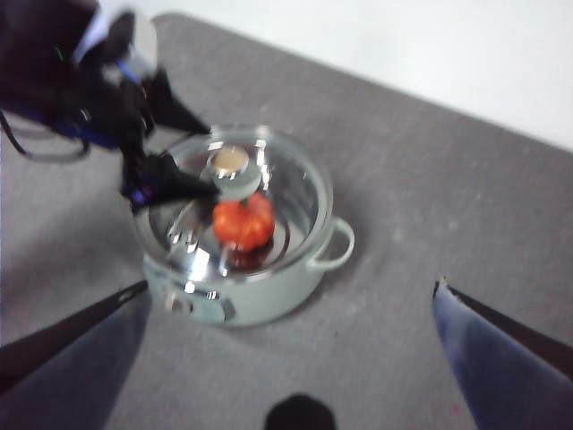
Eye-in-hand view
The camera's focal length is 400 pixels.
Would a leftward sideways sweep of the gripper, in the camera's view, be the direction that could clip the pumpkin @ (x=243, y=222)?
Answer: yes
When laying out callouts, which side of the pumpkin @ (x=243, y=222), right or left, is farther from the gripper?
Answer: left
